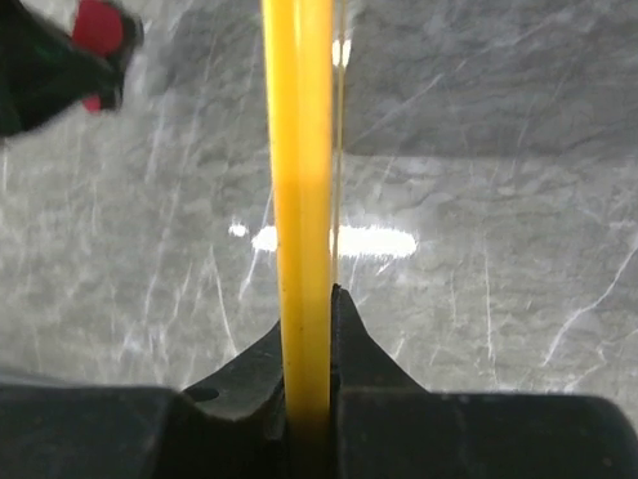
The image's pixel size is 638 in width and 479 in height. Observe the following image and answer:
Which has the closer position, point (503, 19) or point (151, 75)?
point (503, 19)

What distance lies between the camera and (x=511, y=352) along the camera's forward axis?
331mm

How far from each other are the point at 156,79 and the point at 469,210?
248 millimetres

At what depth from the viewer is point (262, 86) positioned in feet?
1.158

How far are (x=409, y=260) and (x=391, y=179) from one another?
5.7 cm

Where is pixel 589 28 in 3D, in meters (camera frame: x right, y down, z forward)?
(0.149, -0.116, 0.269)

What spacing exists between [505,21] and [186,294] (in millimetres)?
309

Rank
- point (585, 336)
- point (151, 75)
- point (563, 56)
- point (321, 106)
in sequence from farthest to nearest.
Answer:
point (151, 75) → point (585, 336) → point (563, 56) → point (321, 106)

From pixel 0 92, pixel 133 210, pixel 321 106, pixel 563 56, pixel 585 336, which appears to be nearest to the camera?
pixel 321 106

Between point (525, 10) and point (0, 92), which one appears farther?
point (525, 10)

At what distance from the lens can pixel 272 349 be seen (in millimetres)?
96

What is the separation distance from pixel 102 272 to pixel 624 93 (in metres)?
0.418

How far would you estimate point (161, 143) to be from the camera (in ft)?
1.293

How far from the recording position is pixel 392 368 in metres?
0.087

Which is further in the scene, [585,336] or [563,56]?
[585,336]

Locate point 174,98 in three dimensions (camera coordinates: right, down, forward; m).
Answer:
(-0.107, -0.105, 0.380)

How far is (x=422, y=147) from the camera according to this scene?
32.0 centimetres

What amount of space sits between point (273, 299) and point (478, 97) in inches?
8.16

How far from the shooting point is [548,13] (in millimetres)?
275

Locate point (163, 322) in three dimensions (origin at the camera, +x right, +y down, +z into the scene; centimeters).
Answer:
(-13.4, 7.1, 44.0)

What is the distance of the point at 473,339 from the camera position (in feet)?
1.112

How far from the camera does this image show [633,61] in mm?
265

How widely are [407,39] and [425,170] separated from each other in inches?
3.21
